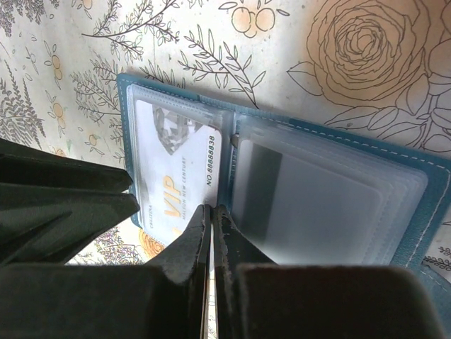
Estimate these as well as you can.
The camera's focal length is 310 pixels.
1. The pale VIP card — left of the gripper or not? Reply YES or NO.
YES
